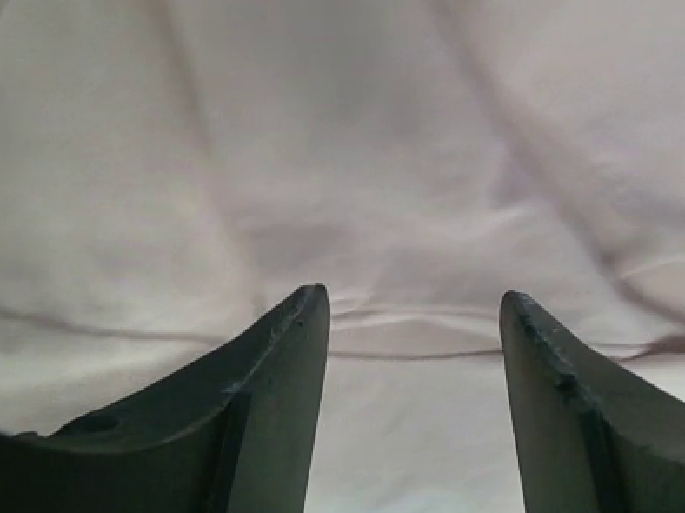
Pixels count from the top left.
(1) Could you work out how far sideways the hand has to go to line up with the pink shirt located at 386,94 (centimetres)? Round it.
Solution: Left by 1 centimeter.
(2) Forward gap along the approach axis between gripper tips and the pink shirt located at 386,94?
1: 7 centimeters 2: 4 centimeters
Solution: 1: 7 centimeters
